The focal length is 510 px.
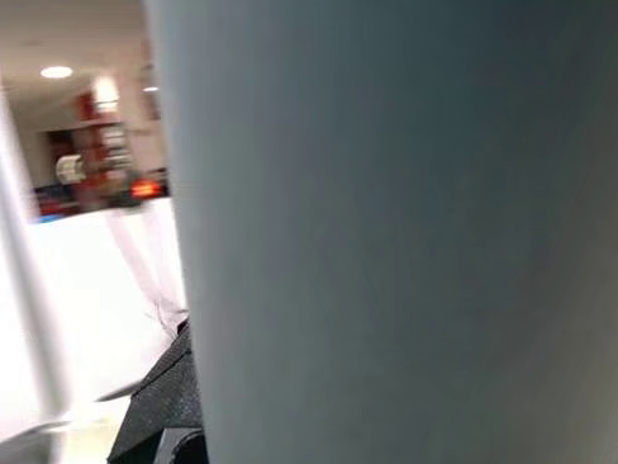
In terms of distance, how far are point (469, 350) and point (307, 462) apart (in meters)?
0.024

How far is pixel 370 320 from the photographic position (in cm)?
5.1

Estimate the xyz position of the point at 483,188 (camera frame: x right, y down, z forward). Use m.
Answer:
(0.015, -0.004, 0.045)

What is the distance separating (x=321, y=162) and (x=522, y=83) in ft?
0.059

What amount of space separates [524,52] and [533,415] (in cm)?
3.8

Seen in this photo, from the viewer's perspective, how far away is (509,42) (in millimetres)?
41

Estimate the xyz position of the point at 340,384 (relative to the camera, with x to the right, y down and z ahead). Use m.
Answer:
(0.003, 0.016, 0.055)

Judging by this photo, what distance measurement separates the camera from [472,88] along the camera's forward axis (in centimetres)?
4.2

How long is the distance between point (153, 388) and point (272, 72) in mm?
47

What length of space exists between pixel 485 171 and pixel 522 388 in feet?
0.080

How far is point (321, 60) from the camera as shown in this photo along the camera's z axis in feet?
0.142

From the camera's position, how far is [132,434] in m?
0.065

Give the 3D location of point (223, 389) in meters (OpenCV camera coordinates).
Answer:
(-0.010, 0.019, 0.061)

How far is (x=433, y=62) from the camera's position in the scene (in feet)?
0.136

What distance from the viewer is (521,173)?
0.044 metres

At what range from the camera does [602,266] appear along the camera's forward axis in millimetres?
49

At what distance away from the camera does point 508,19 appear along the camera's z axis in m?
0.040
